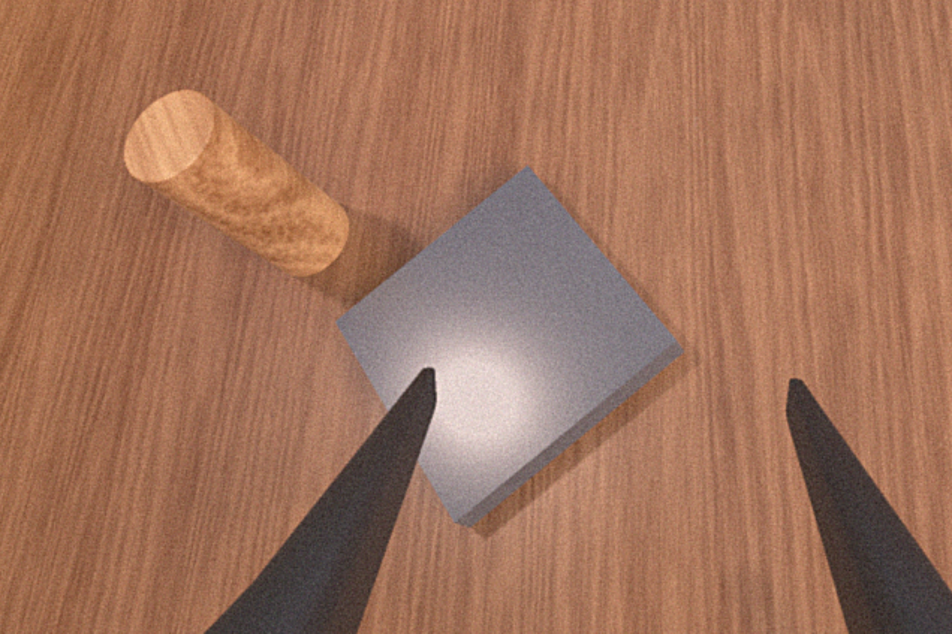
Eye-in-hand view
Q1. Need the left-right offset of the cylinder wrt the fingertips. (Unit: centimeters)
A1. left by 10.5 cm

Q2. Estimate the sideways and vertical offset of the spot at <382, 123> from the gripper's line of sight. (Unit: centimeters)
A2. left by 8.2 cm / up by 1.1 cm

Q3. Please report the left/right offset of the tile from the gripper. (Unit: centimeters)
A3. left by 3.0 cm

Q4. Does the spot at <51, 213> appear on the left or right relative to the tool tip?
A4. left

Q5. wrist cam says up or down from the tool axis for the cylinder?
A5. up

